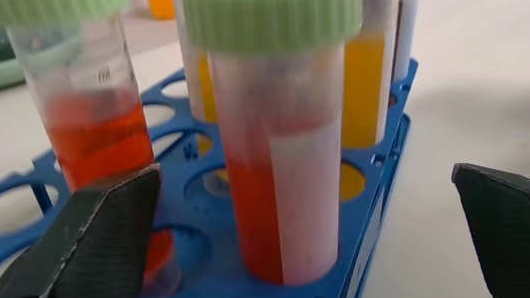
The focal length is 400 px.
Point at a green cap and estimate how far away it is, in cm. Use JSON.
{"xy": [269, 3], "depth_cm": 6.5}
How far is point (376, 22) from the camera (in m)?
0.137
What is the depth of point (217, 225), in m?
0.121
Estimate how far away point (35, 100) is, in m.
0.108
